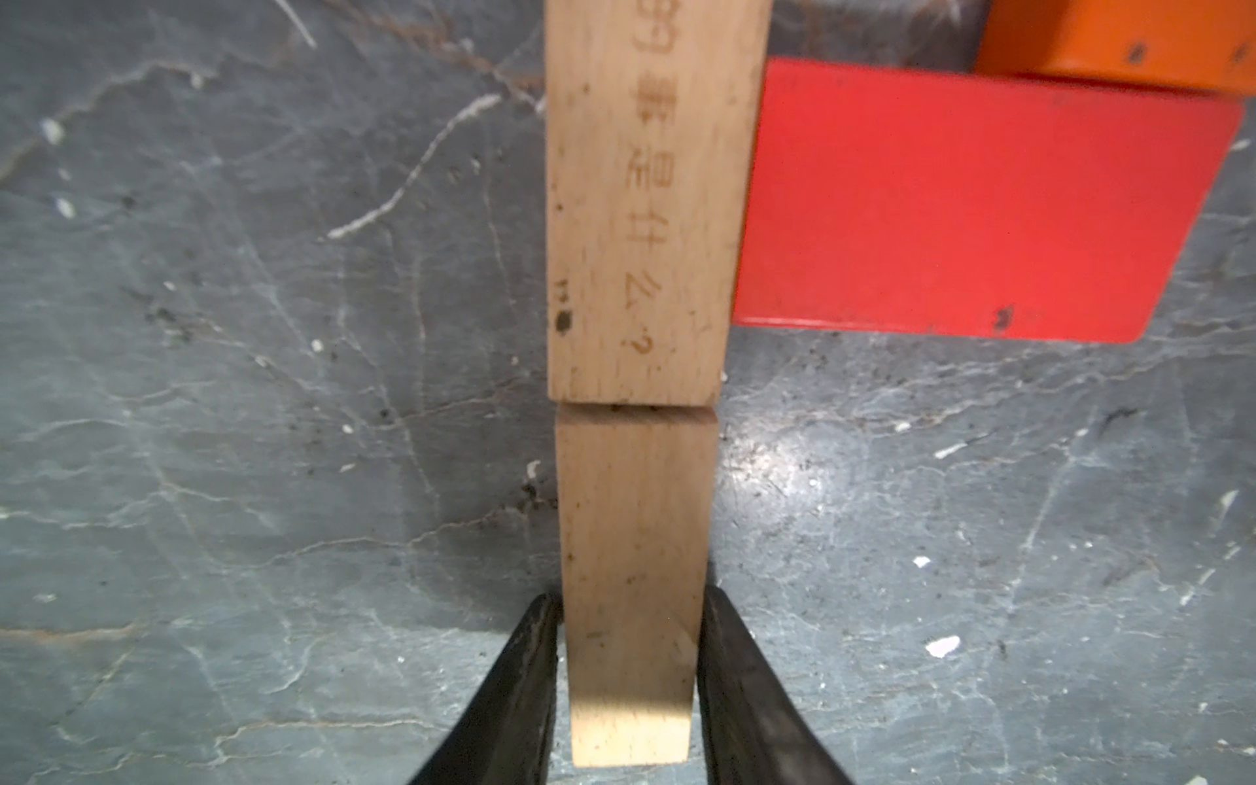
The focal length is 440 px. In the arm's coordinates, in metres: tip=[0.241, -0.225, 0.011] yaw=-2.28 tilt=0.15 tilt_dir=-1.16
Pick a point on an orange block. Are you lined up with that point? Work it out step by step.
Orange block: at (1145, 42)
Going straight down, the gripper lands at: (627, 623)
Gap right in the picture ~ 0.058 m
Gap up in the picture ~ 0.096 m
Picture right, in the arm's axes = (cos(yaw), sin(yaw)) = (cos(-2.28), sin(-2.28)) = (-0.651, -0.759)
Picture up, in the arm's axes = (-sin(yaw), cos(yaw)) = (0.759, -0.651)
Move = gap right * picture right + gap up * picture up = 0.058 * (-0.651, -0.759) + 0.096 * (0.759, -0.651) = (0.035, -0.107) m
Target = tip + move = (0.241, -0.225) + (0.035, -0.107) = (0.276, -0.332) m
Distance to move = sqrt(0.035**2 + (-0.107)**2) = 0.113 m
Lined up (within 0.02 m)? 0.113 >= 0.02, so no
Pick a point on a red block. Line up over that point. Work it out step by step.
Red block: at (957, 205)
Going straight down, the gripper lands at: (627, 623)
Gap right in the picture ~ 0.040 m
Gap up in the picture ~ 0.079 m
Picture right, in the arm's axes = (cos(yaw), sin(yaw)) = (cos(-2.28), sin(-2.28)) = (-0.651, -0.759)
Picture up, in the arm's axes = (-sin(yaw), cos(yaw)) = (0.759, -0.651)
Move = gap right * picture right + gap up * picture up = 0.040 * (-0.651, -0.759) + 0.079 * (0.759, -0.651) = (0.034, -0.082) m
Target = tip + move = (0.241, -0.225) + (0.034, -0.082) = (0.275, -0.307) m
Distance to move = sqrt(0.034**2 + (-0.082)**2) = 0.089 m
Already lined up (within 0.02 m)? 0.089 >= 0.02, so no
